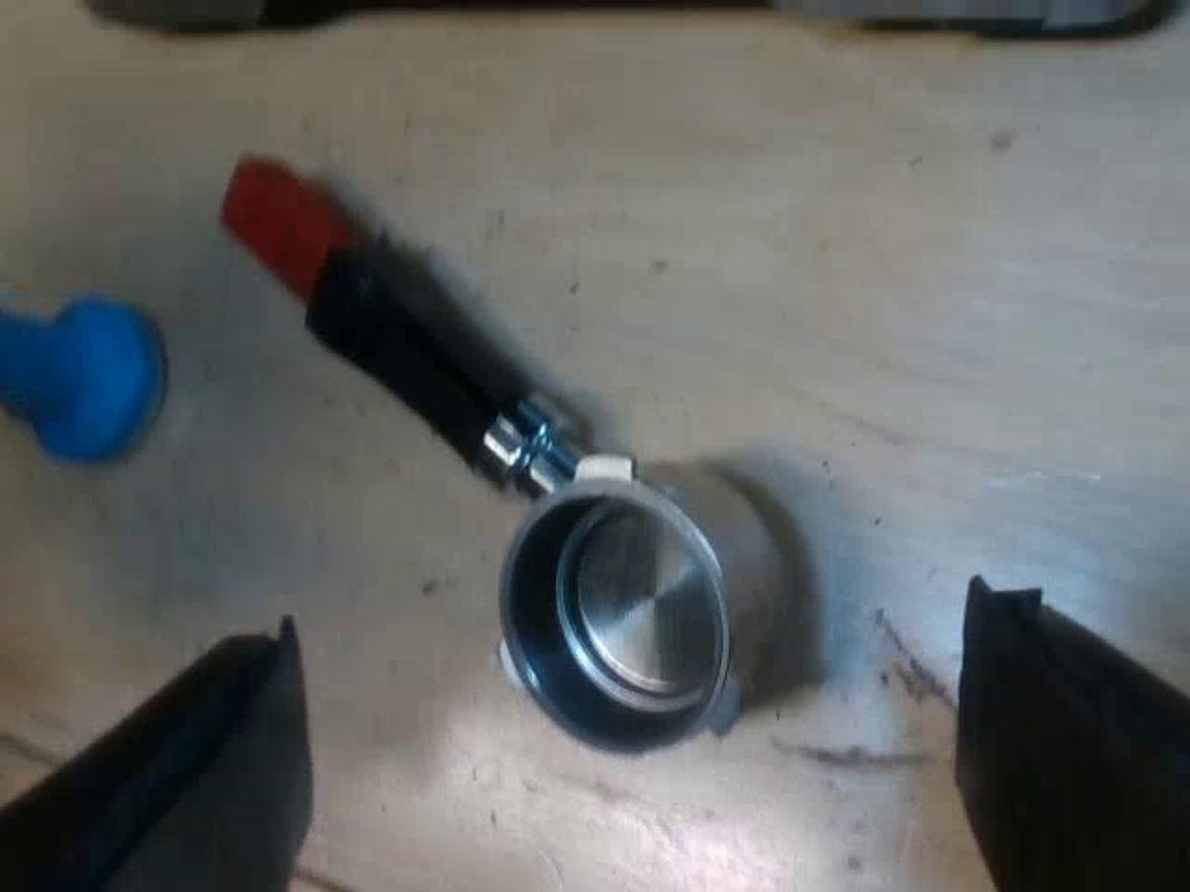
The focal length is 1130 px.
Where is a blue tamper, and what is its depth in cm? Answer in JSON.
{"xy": [82, 381], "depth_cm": 34.9}
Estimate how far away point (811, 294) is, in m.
0.275
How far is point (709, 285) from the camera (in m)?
0.287
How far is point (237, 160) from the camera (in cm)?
36.2
